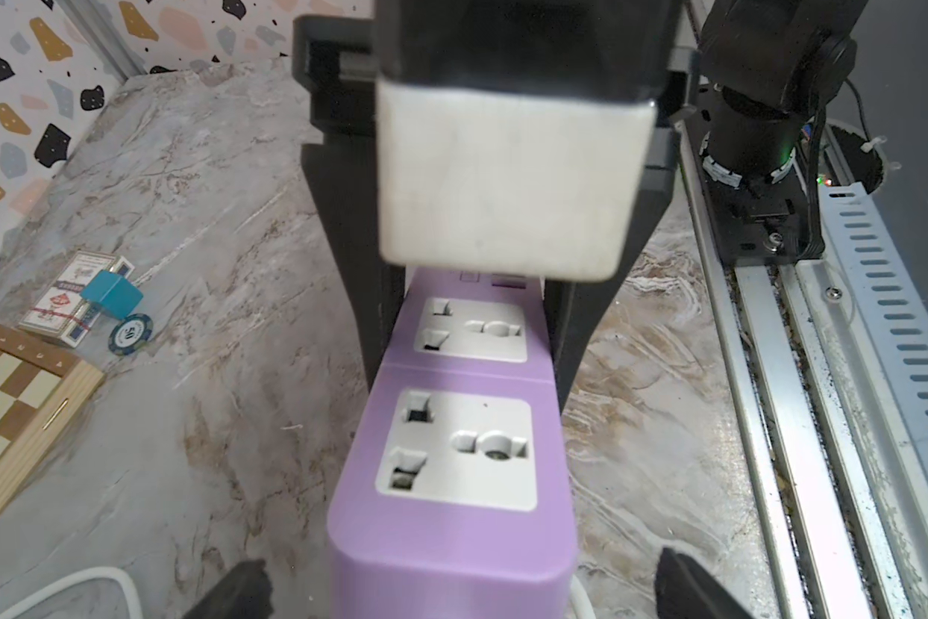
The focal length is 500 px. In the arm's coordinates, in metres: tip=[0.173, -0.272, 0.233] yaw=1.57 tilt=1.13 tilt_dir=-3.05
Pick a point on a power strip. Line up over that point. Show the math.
Power strip: pixel (447, 561)
Going straight down, the gripper lands at: (465, 582)
Error right in the image ≈ 0.003 m
Error up in the image ≈ -0.002 m
Image right, in the arm's axes = (cos(yaw), sin(yaw)) = (cos(1.57), sin(1.57)) = (0.001, 1.000)
Image up, in the arm's axes = (-sin(yaw), cos(yaw)) = (-1.000, 0.001)
Move = error right · image right + error up · image up = 0.003 · (0.001, 1.000) + (-0.002) · (-1.000, 0.001) = (0.002, 0.003) m
Goal = tip + move = (0.173, -0.272) + (0.002, 0.003) = (0.175, -0.269) m
Length of the move = √(0.002² + 0.003²) = 0.004 m
Already lined up (within 0.02 m)? 0.004 < 0.02, so yes
